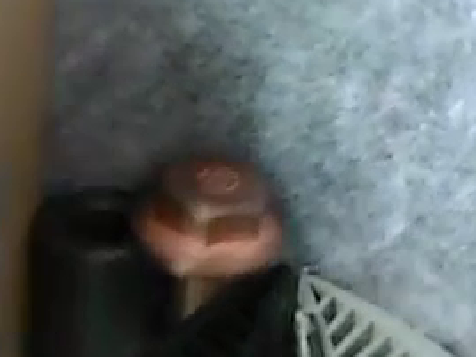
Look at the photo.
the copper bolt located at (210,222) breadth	2 cm
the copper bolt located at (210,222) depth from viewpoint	10 cm
